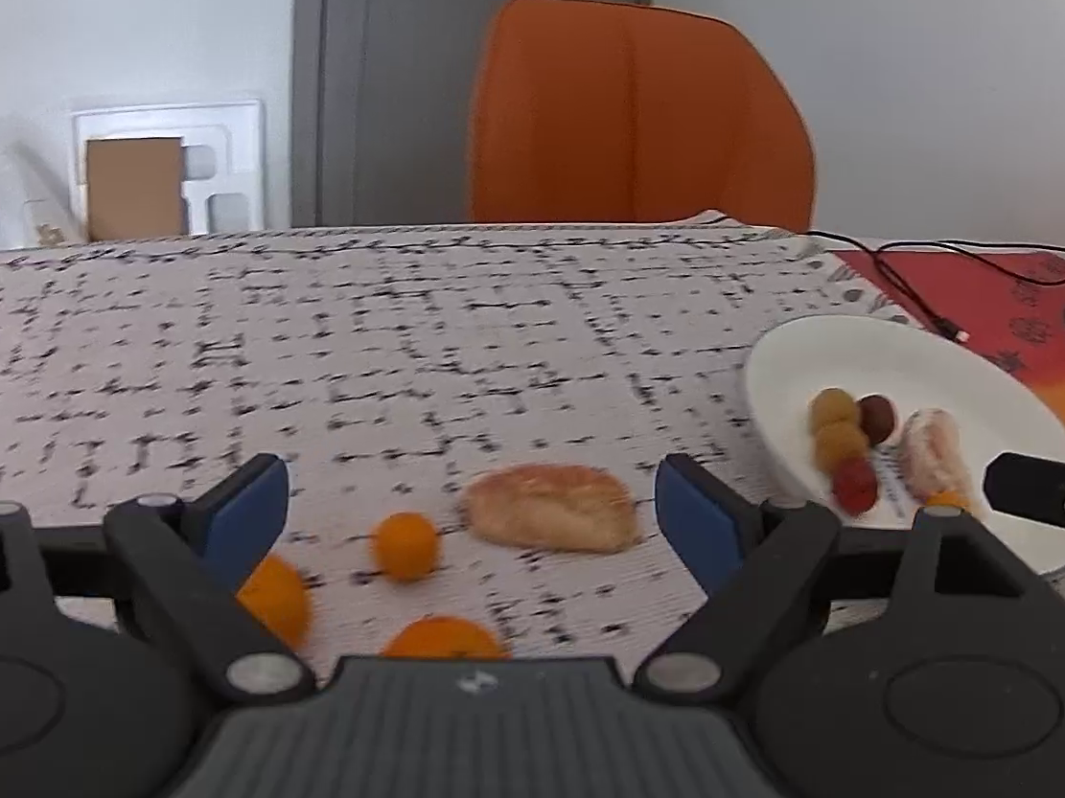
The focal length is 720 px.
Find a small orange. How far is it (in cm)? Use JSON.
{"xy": [405, 544], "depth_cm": 23.8}
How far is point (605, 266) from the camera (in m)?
0.484
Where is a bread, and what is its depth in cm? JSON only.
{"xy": [527, 505], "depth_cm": 26.5}
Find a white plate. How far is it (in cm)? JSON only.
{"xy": [900, 363], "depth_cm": 36.0}
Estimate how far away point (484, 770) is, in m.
0.047
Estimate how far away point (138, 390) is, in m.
0.315
